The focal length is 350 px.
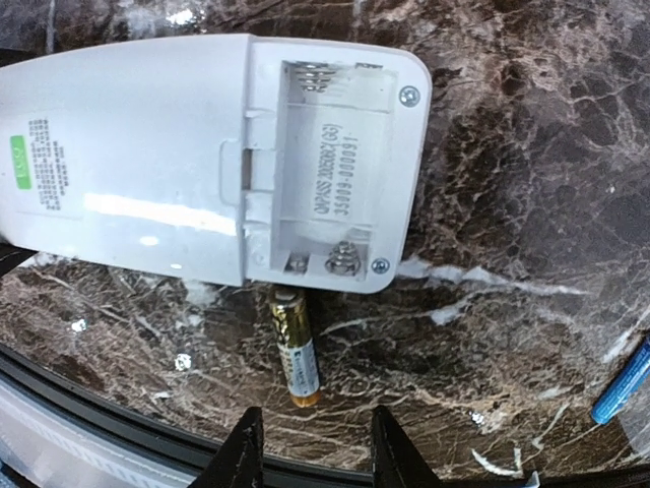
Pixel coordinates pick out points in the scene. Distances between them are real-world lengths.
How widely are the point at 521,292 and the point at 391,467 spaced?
60 mm

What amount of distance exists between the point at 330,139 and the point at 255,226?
0.079ft

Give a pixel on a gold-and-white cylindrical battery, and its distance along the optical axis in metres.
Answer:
(295,346), 0.095 metres

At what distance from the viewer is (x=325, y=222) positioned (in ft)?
0.260

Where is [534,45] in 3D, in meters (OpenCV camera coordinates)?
(0.050, -0.045, 0.059)

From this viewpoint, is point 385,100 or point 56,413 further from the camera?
point 56,413

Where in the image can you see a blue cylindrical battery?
[622,381]

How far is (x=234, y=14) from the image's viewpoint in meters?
0.066

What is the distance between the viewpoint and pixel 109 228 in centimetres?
7.4

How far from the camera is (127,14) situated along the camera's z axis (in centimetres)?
6.7

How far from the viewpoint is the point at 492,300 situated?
0.297 feet

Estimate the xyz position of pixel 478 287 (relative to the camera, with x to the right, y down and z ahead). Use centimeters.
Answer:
(4.5, 1.2, 8.9)

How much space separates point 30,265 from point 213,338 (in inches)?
3.53

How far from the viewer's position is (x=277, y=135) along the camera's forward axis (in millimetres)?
65

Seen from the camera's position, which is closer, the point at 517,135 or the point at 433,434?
the point at 517,135

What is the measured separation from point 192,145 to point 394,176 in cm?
4.0

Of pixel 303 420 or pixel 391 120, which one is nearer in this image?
pixel 391 120

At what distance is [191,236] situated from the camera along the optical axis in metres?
0.073

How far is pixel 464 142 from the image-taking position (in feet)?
0.239
